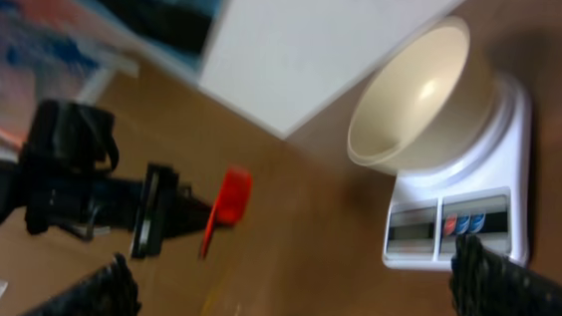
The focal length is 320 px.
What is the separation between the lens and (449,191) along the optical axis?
1.035ft

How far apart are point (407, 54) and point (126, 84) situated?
2.927 ft

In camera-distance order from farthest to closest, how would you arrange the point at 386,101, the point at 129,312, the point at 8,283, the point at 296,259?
the point at 8,283 > the point at 296,259 > the point at 386,101 > the point at 129,312

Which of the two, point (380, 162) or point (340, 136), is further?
point (340, 136)

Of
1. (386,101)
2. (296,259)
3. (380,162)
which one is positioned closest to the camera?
(380,162)

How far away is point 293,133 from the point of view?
104.7 cm

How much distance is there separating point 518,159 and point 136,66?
105.3cm

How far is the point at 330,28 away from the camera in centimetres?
69.1

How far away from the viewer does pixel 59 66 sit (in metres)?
0.938

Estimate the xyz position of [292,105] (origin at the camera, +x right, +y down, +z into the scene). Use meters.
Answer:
(0.035, -0.160, 0.985)

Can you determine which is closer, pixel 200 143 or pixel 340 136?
pixel 340 136

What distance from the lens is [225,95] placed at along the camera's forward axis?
108.2 cm

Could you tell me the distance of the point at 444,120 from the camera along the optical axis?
0.893 ft

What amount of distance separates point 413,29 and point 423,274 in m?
0.483

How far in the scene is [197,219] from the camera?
35.1 cm

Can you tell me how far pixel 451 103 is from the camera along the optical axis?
26.8cm

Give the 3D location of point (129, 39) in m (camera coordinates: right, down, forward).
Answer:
(-0.489, -0.382, 1.041)

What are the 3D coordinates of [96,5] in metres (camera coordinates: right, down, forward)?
(-0.551, -0.455, 0.962)

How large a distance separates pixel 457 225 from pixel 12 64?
112.9cm

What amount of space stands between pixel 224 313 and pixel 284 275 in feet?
0.894

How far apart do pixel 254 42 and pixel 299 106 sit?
0.786ft

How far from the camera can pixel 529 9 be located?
37.8 cm

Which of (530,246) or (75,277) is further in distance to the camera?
(75,277)
